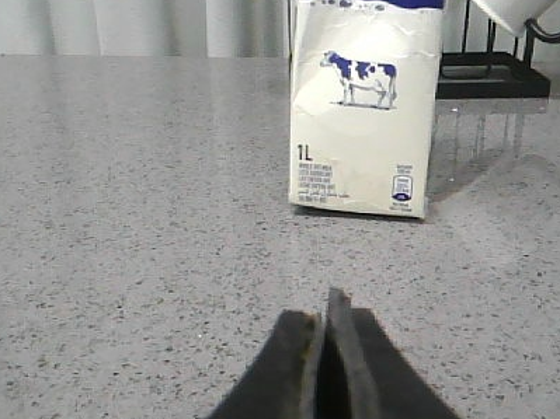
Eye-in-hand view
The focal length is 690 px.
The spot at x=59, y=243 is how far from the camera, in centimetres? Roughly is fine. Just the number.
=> 35
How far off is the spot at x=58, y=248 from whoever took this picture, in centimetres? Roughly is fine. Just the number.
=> 35
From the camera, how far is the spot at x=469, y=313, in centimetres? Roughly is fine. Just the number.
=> 28
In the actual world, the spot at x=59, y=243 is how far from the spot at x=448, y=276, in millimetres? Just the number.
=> 192
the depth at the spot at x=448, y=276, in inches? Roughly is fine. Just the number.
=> 12
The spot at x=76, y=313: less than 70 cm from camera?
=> Yes
